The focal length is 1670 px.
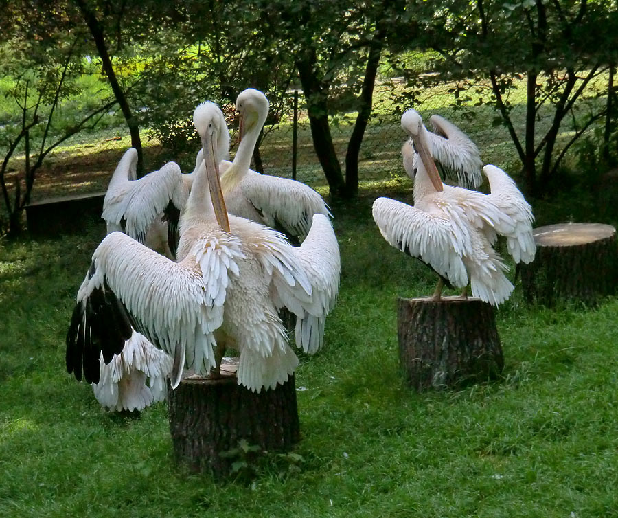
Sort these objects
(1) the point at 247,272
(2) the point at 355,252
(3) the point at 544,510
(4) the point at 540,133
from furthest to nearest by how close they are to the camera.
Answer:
(4) the point at 540,133, (2) the point at 355,252, (1) the point at 247,272, (3) the point at 544,510

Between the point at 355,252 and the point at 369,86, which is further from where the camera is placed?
the point at 369,86

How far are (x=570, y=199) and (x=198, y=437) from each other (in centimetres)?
876

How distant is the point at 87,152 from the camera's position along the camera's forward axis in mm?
25562

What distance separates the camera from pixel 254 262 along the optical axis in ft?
25.6

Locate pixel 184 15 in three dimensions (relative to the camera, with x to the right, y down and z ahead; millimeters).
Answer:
(-1358, -2651, 18141)

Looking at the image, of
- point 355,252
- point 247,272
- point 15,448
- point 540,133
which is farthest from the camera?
point 540,133

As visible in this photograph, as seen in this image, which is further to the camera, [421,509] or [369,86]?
[369,86]

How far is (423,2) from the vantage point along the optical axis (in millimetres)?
13086

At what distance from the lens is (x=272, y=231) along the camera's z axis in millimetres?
8180

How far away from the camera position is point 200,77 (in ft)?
65.8

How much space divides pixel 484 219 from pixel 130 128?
30.1 feet

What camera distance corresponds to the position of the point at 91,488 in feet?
26.3

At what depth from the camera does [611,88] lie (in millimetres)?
15828

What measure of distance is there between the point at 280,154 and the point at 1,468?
1521 centimetres

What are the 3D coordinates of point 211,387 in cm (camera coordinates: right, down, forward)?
(-46, 60, 781)

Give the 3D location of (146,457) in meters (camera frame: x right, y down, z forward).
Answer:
(-0.84, 1.02, 8.61)

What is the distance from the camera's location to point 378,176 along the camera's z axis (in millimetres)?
21969

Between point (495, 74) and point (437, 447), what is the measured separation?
8.11 meters

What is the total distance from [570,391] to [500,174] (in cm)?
229

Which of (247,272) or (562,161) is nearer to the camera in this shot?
(247,272)

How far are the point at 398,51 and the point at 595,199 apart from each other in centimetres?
241

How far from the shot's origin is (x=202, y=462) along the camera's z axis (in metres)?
7.92
